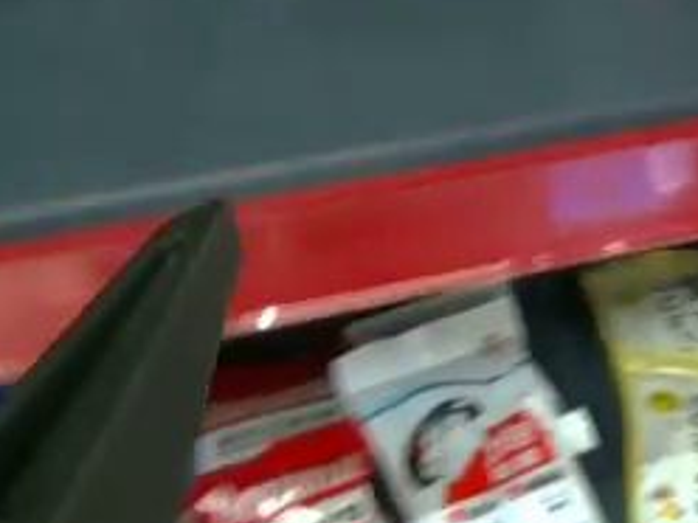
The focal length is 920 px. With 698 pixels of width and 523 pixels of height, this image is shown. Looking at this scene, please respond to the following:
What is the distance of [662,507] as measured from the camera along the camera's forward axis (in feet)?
1.96

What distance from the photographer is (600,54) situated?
31.5cm

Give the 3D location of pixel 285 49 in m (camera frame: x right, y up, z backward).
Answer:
(-0.021, 0.077, -0.347)

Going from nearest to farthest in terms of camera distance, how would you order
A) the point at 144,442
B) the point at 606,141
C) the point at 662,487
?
the point at 144,442
the point at 606,141
the point at 662,487

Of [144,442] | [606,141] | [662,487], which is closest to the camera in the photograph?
[144,442]

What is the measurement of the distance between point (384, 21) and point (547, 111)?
0.09 m

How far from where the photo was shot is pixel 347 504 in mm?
617

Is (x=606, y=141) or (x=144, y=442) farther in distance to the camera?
(x=606, y=141)

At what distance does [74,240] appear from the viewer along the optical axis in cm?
29.4

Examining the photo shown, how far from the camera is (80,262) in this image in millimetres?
293

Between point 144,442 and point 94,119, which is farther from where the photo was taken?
point 94,119

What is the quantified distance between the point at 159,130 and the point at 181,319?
0.726 feet

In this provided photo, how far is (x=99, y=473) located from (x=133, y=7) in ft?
1.07

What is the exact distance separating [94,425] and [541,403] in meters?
0.58

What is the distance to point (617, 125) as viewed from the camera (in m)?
0.29

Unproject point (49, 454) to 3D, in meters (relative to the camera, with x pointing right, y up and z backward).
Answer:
(-0.026, -0.018, -0.089)

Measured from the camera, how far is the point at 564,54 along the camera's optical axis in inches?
12.54

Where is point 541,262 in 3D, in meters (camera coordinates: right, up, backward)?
(0.064, -0.001, -0.298)

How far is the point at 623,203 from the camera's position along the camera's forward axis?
0.958ft

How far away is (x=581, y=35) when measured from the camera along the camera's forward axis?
1.075ft

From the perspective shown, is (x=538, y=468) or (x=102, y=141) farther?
(x=538, y=468)

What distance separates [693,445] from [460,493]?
17.3 centimetres

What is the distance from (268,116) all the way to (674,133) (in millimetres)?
134
